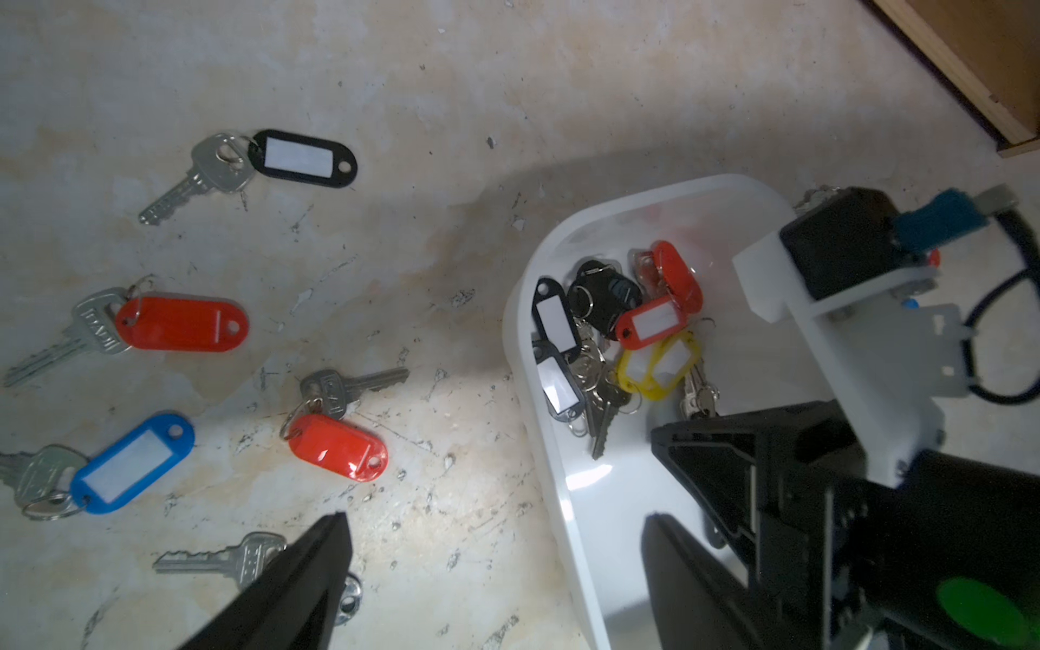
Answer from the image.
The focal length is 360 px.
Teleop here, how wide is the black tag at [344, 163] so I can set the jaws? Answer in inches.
0.9 inches
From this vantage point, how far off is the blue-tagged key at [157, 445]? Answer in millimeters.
162 millimeters
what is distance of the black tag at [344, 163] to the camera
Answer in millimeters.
187 millimeters
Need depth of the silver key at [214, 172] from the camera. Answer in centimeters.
17.2 centimeters
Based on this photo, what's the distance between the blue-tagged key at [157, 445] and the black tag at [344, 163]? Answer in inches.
5.9 inches
